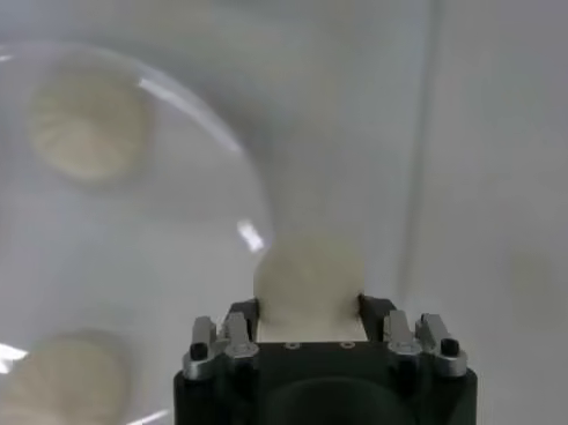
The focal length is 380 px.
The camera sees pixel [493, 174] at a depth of 44.0 centimeters.
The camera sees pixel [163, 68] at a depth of 33.0 centimeters.
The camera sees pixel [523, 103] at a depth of 46.2 centimeters.
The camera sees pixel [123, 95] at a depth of 30.0 centimeters.
